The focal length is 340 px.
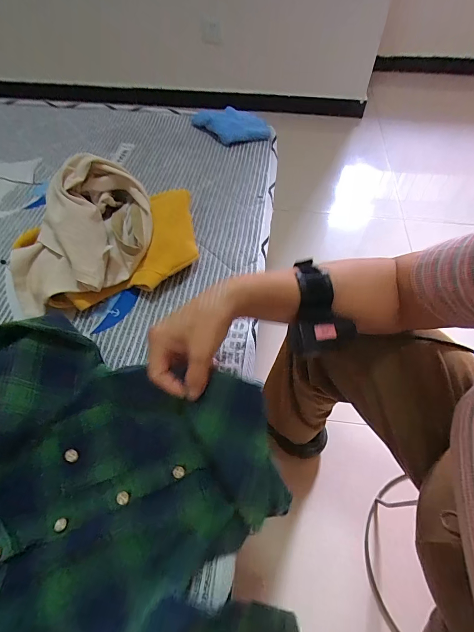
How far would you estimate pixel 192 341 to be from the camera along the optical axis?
309 mm

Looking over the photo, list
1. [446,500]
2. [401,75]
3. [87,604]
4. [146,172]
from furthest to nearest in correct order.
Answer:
[401,75] → [146,172] → [446,500] → [87,604]

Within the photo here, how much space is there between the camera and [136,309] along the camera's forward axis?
464mm

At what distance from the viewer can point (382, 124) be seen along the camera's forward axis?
2.015 m

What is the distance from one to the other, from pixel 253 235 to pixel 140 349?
255 millimetres

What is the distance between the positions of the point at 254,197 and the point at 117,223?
0.841ft

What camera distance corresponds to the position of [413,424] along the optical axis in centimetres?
44.5

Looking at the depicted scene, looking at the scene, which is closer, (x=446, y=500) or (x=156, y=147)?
(x=446, y=500)

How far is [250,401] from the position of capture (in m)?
0.355

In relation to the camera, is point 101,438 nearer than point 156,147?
Yes

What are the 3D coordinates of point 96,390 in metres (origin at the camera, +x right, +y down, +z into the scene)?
(-0.149, 0.079, 0.358)

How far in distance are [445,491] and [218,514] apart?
23.5 centimetres

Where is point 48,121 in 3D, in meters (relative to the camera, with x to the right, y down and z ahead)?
(-0.432, -0.444, 0.771)

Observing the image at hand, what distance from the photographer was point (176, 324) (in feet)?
1.026

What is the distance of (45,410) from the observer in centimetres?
35.0

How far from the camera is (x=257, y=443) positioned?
1.155ft

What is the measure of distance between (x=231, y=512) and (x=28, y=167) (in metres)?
0.728

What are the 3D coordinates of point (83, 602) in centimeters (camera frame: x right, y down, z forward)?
(-12.6, 23.5, 27.7)

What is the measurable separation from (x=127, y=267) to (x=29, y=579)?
1.125 ft

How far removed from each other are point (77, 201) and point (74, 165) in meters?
0.044

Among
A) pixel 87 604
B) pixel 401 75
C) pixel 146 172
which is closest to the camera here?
pixel 87 604

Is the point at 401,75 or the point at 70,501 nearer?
the point at 70,501

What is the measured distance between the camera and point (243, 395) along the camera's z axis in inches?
13.88
